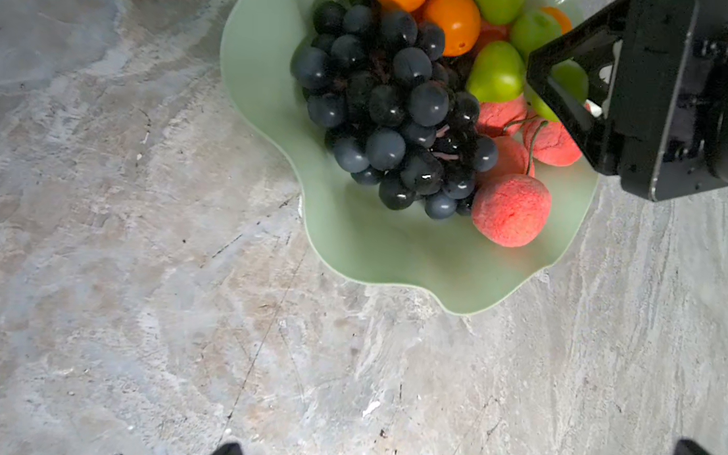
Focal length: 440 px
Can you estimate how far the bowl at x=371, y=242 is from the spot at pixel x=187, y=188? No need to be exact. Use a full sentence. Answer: Taking depth into account, the spot at pixel x=187, y=188 and the bowl at x=371, y=242 are 9 cm apart.
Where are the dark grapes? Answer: In the pale green bowl
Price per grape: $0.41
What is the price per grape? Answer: $0.41
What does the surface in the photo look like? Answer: It is a grey, stone-like surface with a marbled pattern and some dark cracks or veins.
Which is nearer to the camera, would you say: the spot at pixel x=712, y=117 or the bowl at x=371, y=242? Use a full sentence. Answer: Between the bowl at x=371, y=242 and the spot at pixel x=712, y=117, the nearer to the camera turns out to be the spot at pixel x=712, y=117.
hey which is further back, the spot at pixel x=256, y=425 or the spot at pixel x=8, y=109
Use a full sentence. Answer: For the spot at pixel x=256, y=425 versus the spot at pixel x=8, y=109, the deeper object is the spot at pixel x=256, y=425.
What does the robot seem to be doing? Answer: Reaching for fruit in a bowl
